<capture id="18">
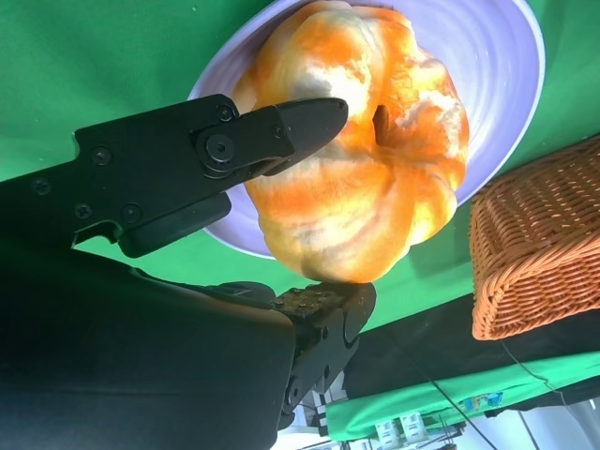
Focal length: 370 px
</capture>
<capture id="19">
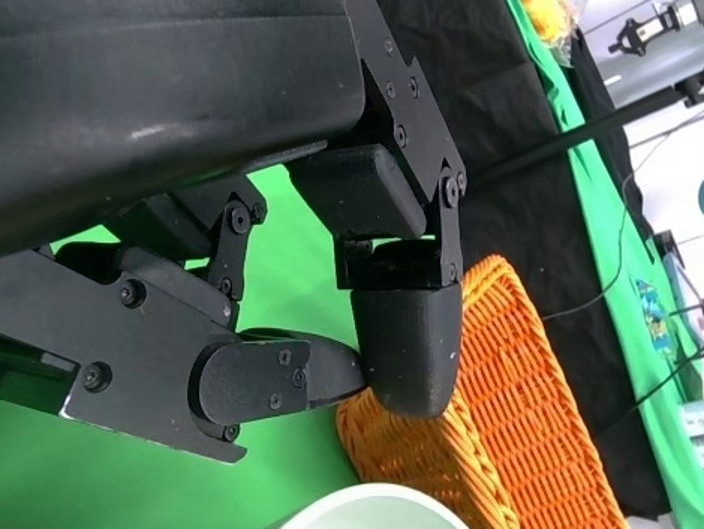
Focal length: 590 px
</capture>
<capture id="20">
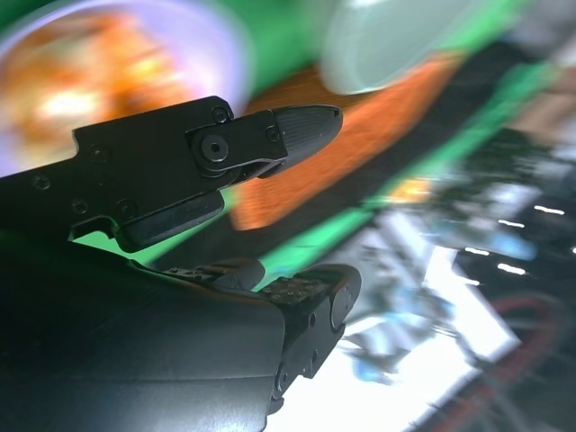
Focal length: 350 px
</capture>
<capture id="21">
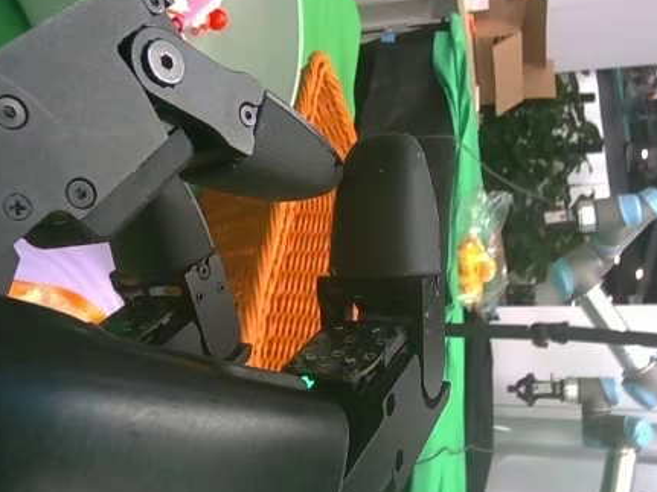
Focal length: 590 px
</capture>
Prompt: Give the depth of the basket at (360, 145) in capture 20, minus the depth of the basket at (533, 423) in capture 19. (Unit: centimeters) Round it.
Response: 8 cm

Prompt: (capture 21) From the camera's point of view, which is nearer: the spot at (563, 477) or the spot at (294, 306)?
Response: the spot at (294, 306)

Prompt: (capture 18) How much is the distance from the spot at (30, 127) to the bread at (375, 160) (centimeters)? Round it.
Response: 16 cm

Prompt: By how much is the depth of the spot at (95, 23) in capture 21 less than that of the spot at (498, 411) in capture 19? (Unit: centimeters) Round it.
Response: 34 cm

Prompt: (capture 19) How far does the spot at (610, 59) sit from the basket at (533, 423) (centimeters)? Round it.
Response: 125 cm

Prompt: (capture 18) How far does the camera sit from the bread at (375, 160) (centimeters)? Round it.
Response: 11 cm

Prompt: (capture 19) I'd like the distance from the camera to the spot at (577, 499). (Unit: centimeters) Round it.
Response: 43 cm

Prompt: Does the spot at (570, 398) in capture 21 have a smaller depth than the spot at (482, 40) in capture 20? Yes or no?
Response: no

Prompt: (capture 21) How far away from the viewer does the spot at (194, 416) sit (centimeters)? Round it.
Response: 8 cm

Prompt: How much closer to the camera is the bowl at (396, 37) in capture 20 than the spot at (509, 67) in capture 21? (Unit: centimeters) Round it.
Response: 208 cm

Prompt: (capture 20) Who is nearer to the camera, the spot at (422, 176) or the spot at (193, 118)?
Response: the spot at (193, 118)

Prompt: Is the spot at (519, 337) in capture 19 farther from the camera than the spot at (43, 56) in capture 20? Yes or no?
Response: yes

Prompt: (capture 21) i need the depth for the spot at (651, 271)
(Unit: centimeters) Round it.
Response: 578 cm

